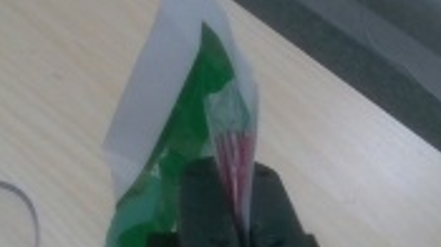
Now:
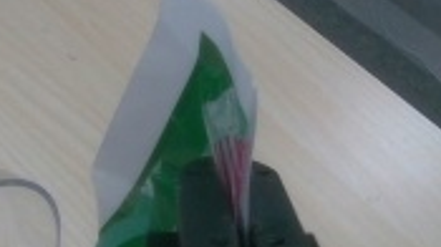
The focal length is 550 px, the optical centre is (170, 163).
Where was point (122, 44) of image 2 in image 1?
[105, 61]
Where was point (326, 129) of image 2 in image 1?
[304, 137]
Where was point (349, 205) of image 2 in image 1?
[327, 208]
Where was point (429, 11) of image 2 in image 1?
[413, 21]
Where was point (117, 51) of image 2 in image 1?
[100, 69]
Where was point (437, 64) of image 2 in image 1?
[423, 73]
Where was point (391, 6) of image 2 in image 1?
[376, 18]
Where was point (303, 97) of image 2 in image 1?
[281, 106]
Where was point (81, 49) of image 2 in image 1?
[66, 67]
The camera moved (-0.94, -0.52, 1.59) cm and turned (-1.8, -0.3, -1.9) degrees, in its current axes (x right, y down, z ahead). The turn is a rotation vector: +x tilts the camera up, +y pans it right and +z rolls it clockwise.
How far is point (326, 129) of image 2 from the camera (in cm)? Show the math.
Match in image 1: (304, 137)
Lens distortion: small
Corrected for the turn = (304, 137) rotated by (1.8, 0.3, 1.9) degrees = (308, 124)
Parallax in x = 308 - 326 = -18 px
Pixels from centre = 308 - 170 = 138 px
Depth = (focal length · move right - pixels from centre · move ahead) / parallax = (550 · (-0.94) - 138 · 1.59) / (-18) = (-517 - 219.42) / (-18) = -736.42 / (-18) = 40.9 cm
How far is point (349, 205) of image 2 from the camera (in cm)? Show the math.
Match in image 1: (327, 208)
Lens distortion: small
Corrected for the turn = (327, 208) rotated by (1.8, 0.3, 1.9) degrees = (328, 196)
Parallax in x = 328 - 349 = -21 px
Pixels from centre = 328 - 170 = 158 px
Depth = (focal length · move right - pixels from centre · move ahead) / parallax = (550 · (-0.94) - 158 · 1.59) / (-21) = (-517 - 251.22) / (-21) = -768.22 / (-21) = 36.6 cm
